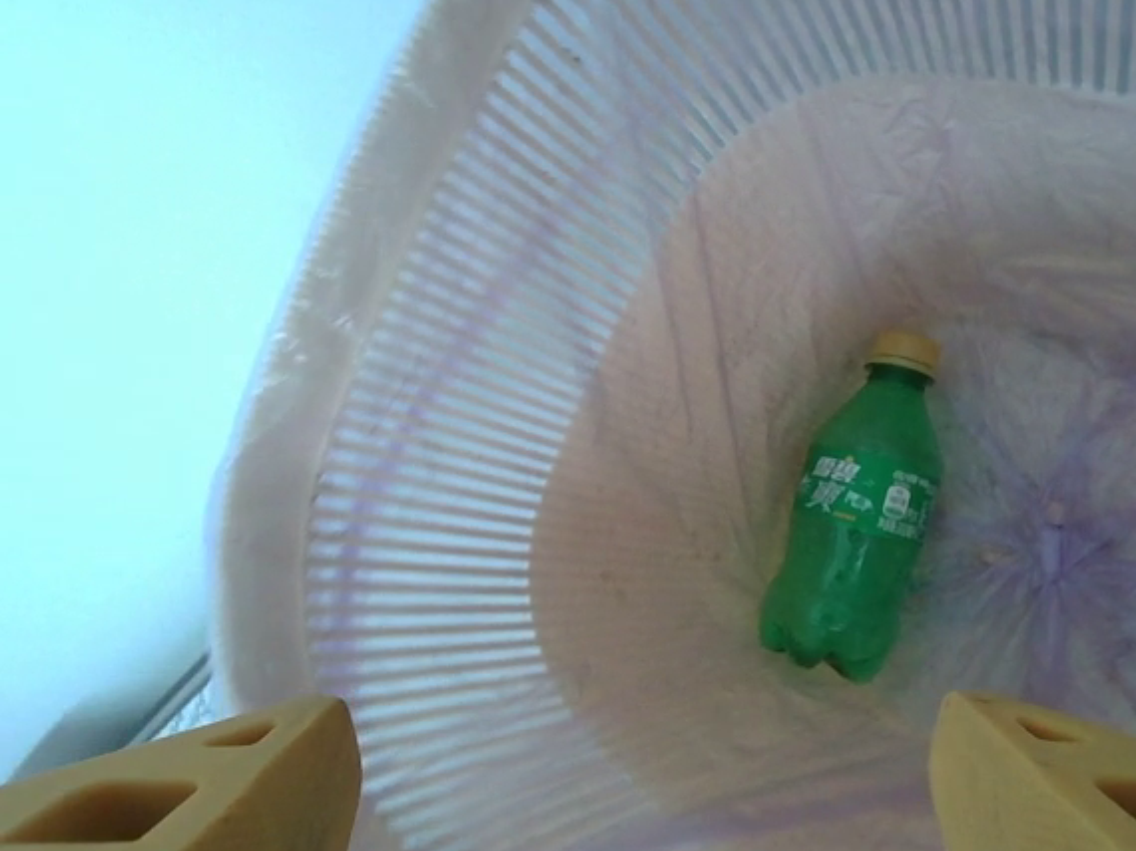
(1) The green soda bottle — how long is it? A rough figure will do. Don't use digits.
Solution: Sixteen centimetres
(2) To grasp the green soda bottle, what opening width is needed? A rough figure will do. Don't use digits.
Solution: Six centimetres
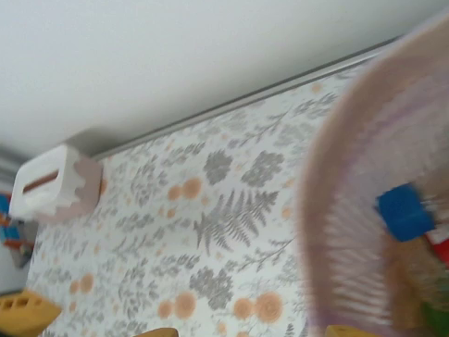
(3) To grasp the blue cap @ (400,205), what opening width is needed? A rough figure will do. Don't use digits.
Solution: Two centimetres
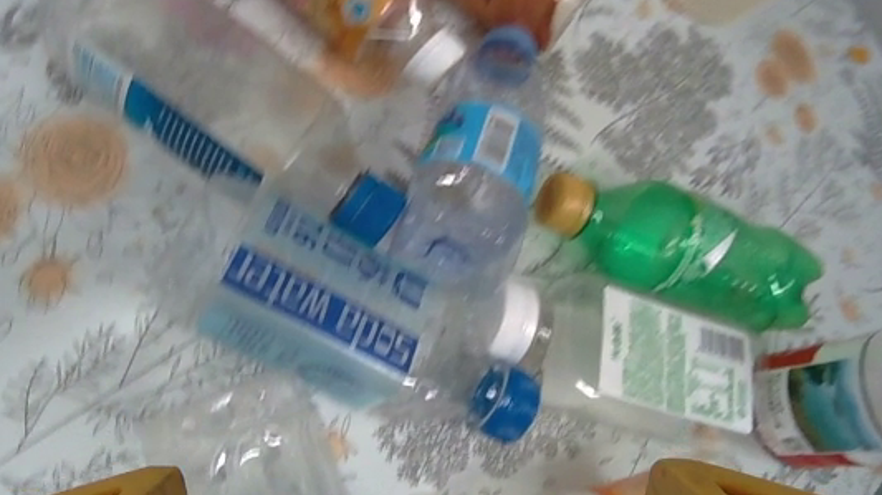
(4) To grasp the blue-capped bottle @ (460,229), what opening width is needed? A rough figure will do. Don't use digits.
Solution: Five centimetres
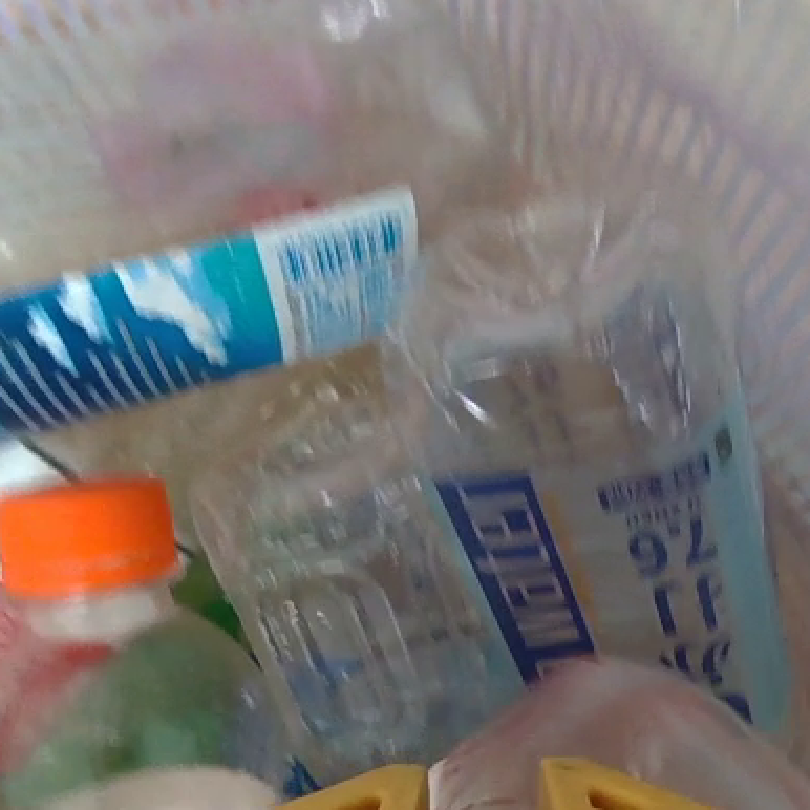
(5) To grasp the orange cap, what opening width is needed? A rough figure will do. Don't use digits.
Solution: Two centimetres
